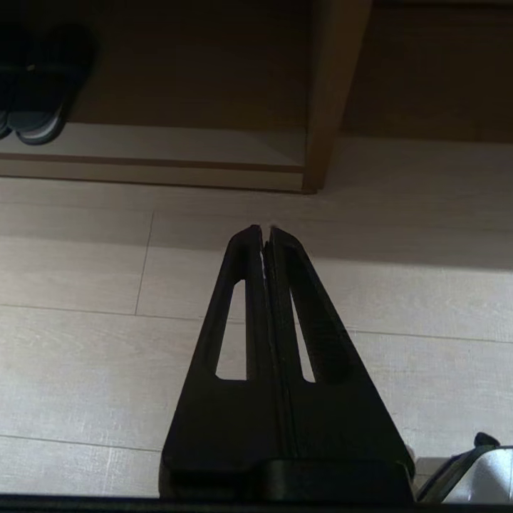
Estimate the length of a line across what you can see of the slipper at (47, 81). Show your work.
True size ≈ 10.0 cm
Edge pixels: (26, 71), (76, 95)
Size in pixels = √((76 - 26)² + (95 - 71)²) = 55 px
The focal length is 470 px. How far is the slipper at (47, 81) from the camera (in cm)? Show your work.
Depth = focal length × true size / size in pixels = 470 × 10.0 / 55 = 85.5 cm
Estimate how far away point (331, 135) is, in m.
0.696
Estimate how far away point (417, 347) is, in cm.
70.9
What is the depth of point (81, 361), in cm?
71.8
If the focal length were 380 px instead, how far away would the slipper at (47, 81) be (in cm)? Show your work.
Depth = focal length × true size / size in pixels = 380 × 10.0 / 55 = 69.1 cm
